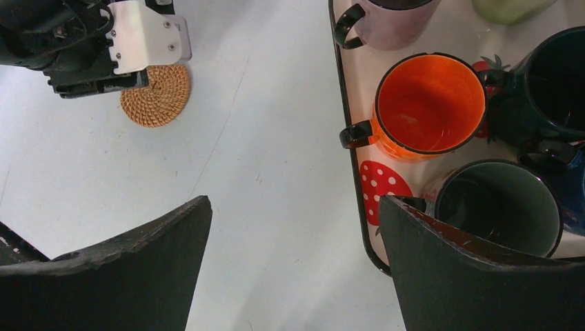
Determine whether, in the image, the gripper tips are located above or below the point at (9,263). above
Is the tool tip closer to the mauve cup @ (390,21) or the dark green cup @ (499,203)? the mauve cup
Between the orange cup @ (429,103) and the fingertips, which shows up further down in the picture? the fingertips
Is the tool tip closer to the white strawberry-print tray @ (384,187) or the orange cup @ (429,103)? the white strawberry-print tray
